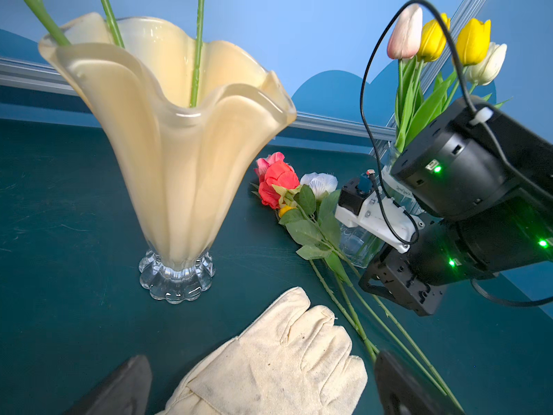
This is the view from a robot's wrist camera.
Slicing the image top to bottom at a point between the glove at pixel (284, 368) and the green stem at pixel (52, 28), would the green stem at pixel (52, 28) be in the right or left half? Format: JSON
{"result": "left"}
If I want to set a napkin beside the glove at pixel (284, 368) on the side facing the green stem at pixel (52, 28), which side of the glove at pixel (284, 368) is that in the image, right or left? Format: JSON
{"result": "left"}
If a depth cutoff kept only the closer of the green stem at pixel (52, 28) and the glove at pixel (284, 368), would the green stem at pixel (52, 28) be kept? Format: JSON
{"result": "yes"}
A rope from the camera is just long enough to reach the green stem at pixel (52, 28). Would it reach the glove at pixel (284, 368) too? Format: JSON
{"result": "no"}
